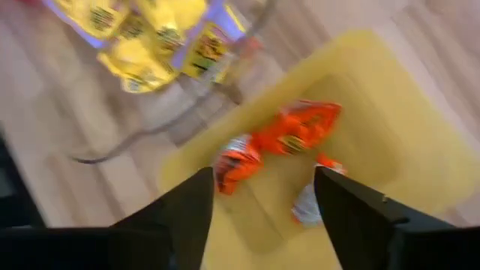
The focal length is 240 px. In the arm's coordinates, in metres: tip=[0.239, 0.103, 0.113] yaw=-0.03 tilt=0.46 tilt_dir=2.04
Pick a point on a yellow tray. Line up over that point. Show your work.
Yellow tray: pixel (390, 97)
Going straight down, the gripper lands at: (286, 159)
Offset right in the picture ≈ 0.091 m
Offset up in the picture ≈ 0.056 m
Picture right, in the arm's axes = (cos(yaw), sin(yaw)) = (cos(-0.03), sin(-0.03)) = (1.000, -0.030)
Picture up, in the arm's axes = (-sin(yaw), cos(yaw)) = (0.030, 1.000)
Move = offset right · picture right + offset up · picture up = 0.091 · (1.000, -0.030) + 0.056 · (0.030, 1.000) = (0.093, 0.053) m
New position = tip + move = (0.239, 0.103) + (0.093, 0.053) = (0.332, 0.156) m
Distance to move = √(0.093² + 0.053²) = 0.107 m
Already lined up (within 0.02 m)? 0.107 ≥ 0.02, so no
